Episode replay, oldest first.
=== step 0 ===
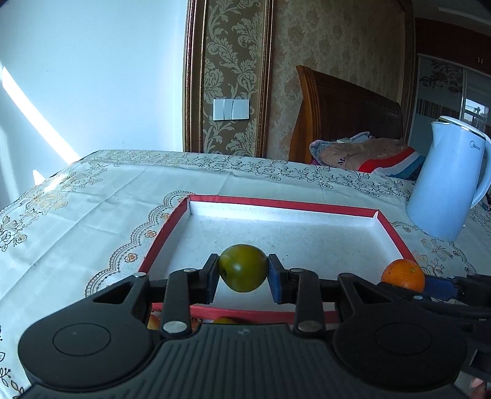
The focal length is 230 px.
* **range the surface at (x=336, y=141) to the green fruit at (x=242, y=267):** 135.5 centimetres
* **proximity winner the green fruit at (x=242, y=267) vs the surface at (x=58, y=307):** the green fruit at (x=242, y=267)
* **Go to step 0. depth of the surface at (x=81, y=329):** 4.8 centimetres
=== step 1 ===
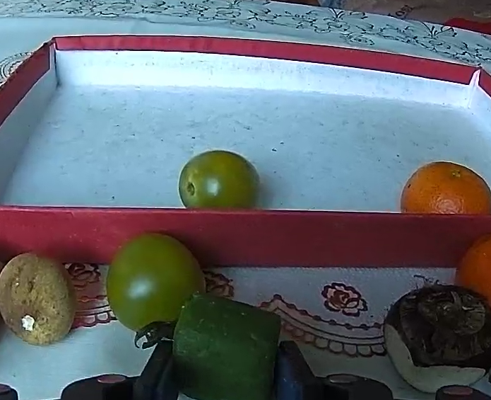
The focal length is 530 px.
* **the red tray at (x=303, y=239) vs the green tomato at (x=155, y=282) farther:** the red tray
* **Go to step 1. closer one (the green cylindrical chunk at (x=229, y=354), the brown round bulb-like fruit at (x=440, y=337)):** the green cylindrical chunk
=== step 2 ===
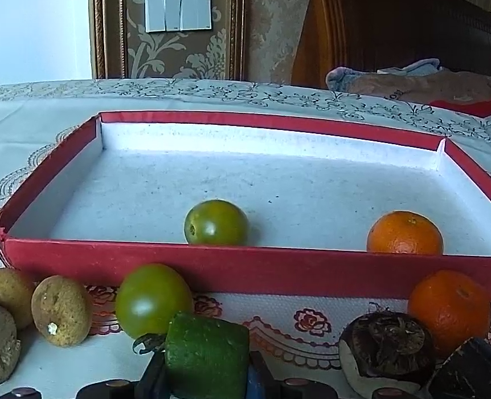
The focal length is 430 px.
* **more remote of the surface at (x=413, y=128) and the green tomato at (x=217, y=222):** the surface at (x=413, y=128)
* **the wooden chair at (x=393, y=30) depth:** 139.2 centimetres
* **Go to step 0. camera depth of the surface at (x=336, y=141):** 129.0 centimetres
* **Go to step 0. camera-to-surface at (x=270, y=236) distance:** 32.2 centimetres
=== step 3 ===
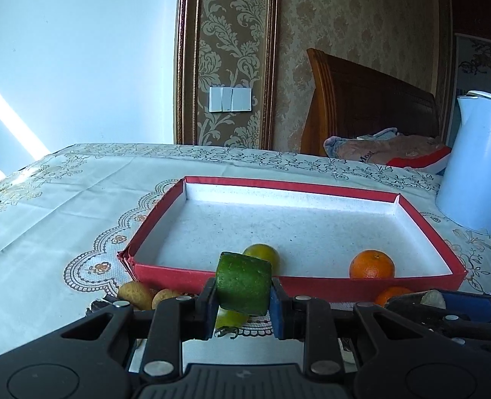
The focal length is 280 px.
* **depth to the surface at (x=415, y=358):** 5.3 centimetres
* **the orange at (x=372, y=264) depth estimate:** 22.7 centimetres
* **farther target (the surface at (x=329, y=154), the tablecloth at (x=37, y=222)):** the surface at (x=329, y=154)
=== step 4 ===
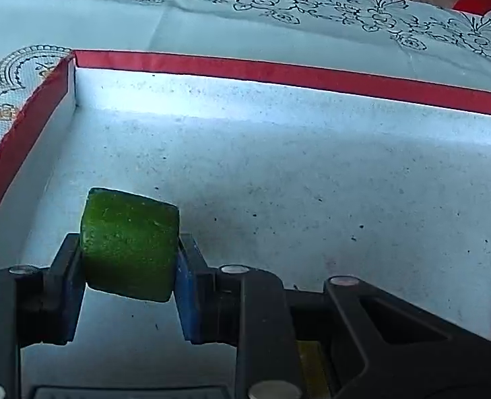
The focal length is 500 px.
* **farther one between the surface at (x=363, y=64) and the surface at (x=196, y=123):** the surface at (x=363, y=64)
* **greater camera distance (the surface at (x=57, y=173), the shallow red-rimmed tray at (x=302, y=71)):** the shallow red-rimmed tray at (x=302, y=71)
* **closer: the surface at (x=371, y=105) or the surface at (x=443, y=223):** the surface at (x=443, y=223)
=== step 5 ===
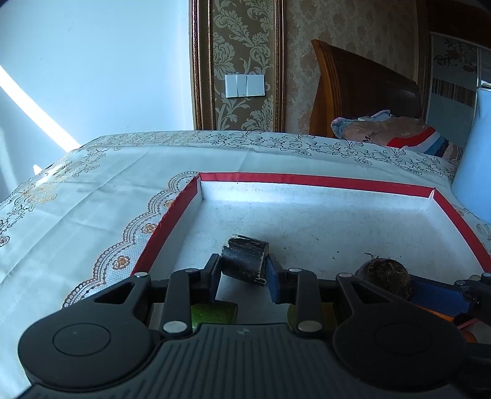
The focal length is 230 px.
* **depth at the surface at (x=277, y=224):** 23.3 centimetres
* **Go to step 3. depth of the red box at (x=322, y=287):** 21.4 centimetres
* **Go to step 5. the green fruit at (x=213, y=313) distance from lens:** 11.7 centimetres
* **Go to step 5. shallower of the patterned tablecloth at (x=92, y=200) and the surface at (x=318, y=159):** the patterned tablecloth at (x=92, y=200)
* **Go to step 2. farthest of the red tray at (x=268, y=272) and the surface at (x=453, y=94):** the surface at (x=453, y=94)
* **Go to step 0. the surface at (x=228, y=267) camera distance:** 13.9 centimetres
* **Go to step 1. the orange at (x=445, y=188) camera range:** 22.0 centimetres
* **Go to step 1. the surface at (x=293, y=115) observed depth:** 33.4 centimetres
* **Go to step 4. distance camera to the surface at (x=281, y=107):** 27.4 centimetres
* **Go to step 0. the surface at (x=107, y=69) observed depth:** 61.9 centimetres
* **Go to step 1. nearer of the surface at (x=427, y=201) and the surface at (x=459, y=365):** the surface at (x=459, y=365)
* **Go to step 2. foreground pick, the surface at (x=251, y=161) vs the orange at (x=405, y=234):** the orange at (x=405, y=234)
